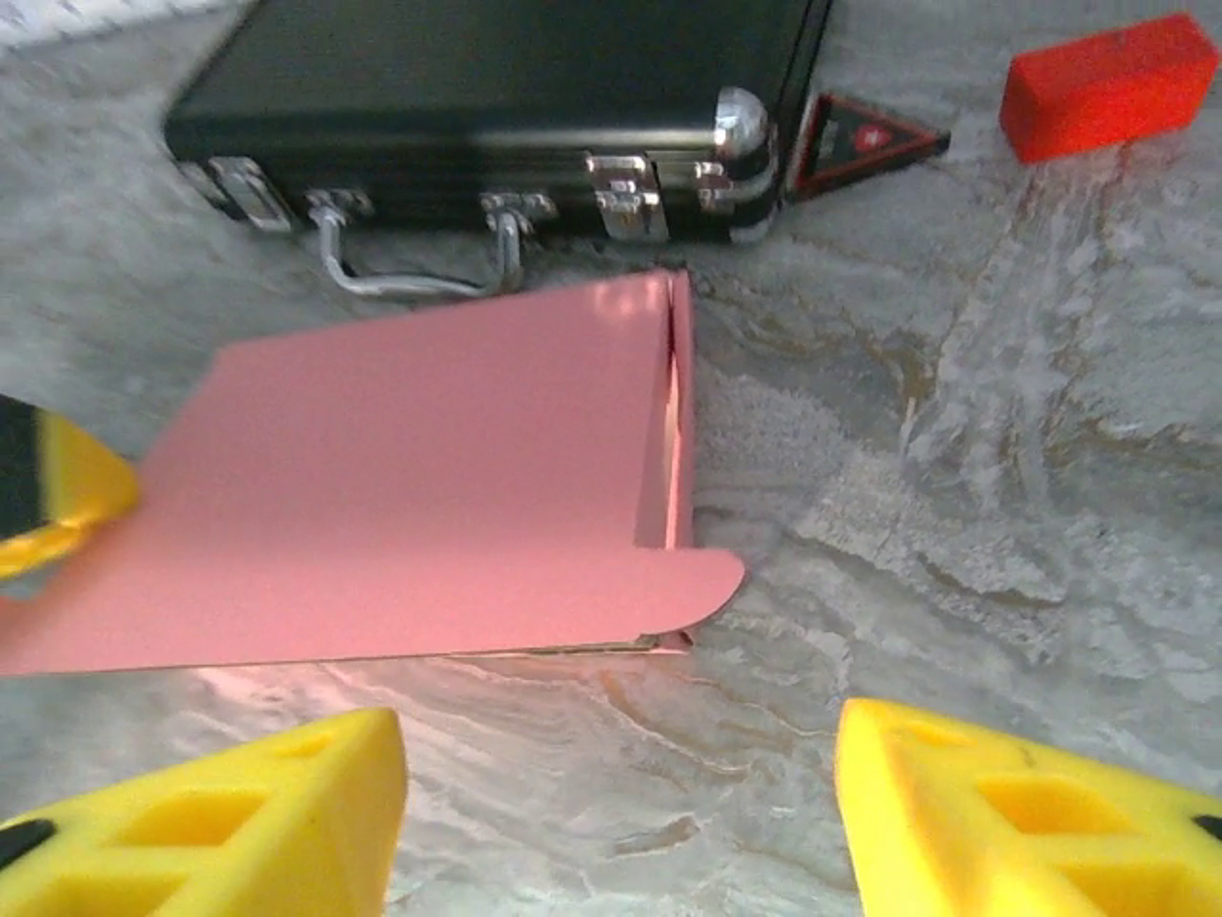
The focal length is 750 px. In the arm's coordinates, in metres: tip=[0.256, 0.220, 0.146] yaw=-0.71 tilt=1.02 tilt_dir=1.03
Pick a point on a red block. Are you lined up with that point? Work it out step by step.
Red block: at (1127, 85)
Spot straight below the gripper: (754, 837)
Error right in the image: about 0.164 m
Error up in the image: about 0.232 m
Image right, in the arm's axes = (cos(yaw), sin(yaw)) = (cos(-0.71), sin(-0.71)) = (0.758, -0.652)
Image up, in the arm's axes = (-sin(yaw), cos(yaw)) = (0.652, 0.758)
Move = error right * image right + error up * image up = 0.164 * (0.758, -0.652) + 0.232 * (0.652, 0.758) = (0.276, 0.069) m
Target = tip + move = (0.256, 0.220) + (0.276, 0.069) = (0.532, 0.289) m
Distance to move = sqrt(0.276^2 + 0.069^2) = 0.284 m
Lined up (within 0.02 m)? 0.284 >= 0.02, so no
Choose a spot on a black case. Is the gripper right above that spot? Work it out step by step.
Black case: at (621, 119)
Spot straight below the gripper: (754, 837)
Error right in the image: about -0.012 m
Error up in the image: about 0.226 m
Image right, in the arm's axes = (cos(yaw), sin(yaw)) = (cos(-0.71), sin(-0.71)) = (0.758, -0.652)
Image up, in the arm's axes = (-sin(yaw), cos(yaw)) = (0.652, 0.758)
Move = error right * image right + error up * image up = -0.012 * (0.758, -0.652) + 0.226 * (0.652, 0.758) = (0.138, 0.179) m
Target = tip + move = (0.256, 0.220) + (0.138, 0.179) = (0.394, 0.399) m
Distance to move = sqrt(0.138^2 + 0.179^2) = 0.226 m
Lined up (within 0.02 m)? 0.226 >= 0.02, so no
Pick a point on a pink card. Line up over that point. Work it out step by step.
Pink card: at (451, 478)
Spot straight below the gripper: (754, 837)
Error right in the image: about -0.070 m
Error up in the image: about 0.093 m
Image right, in the arm's axes = (cos(yaw), sin(yaw)) = (cos(-0.71), sin(-0.71)) = (0.758, -0.652)
Image up, in the arm's axes = (-sin(yaw), cos(yaw)) = (0.652, 0.758)
Move = error right * image right + error up * image up = -0.070 * (0.758, -0.652) + 0.093 * (0.652, 0.758) = (0.008, 0.116) m
Target = tip + move = (0.256, 0.220) + (0.008, 0.116) = (0.264, 0.336) m
Distance to move = sqrt(0.008^2 + 0.116^2) = 0.116 m
Lined up before moving (within 0.02 m)? 0.116 >= 0.02, so no
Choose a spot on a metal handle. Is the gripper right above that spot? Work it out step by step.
Metal handle: at (333, 211)
Spot straight below the gripper: (754, 837)
Error right in the image: about -0.157 m
Error up in the image: about 0.259 m
Image right, in the arm's axes = (cos(yaw), sin(yaw)) = (cos(-0.71), sin(-0.71)) = (0.758, -0.652)
Image up, in the arm's axes = (-sin(yaw), cos(yaw)) = (0.652, 0.758)
Move = error right * image right + error up * image up = -0.157 * (0.758, -0.652) + 0.259 * (0.652, 0.758) = (0.050, 0.299) m
Target = tip + move = (0.256, 0.220) + (0.050, 0.299) = (0.306, 0.519) m
Distance to move = sqrt(0.050^2 + 0.299^2) = 0.303 m
Lined up (within 0.02 m)? 0.303 >= 0.02, so no
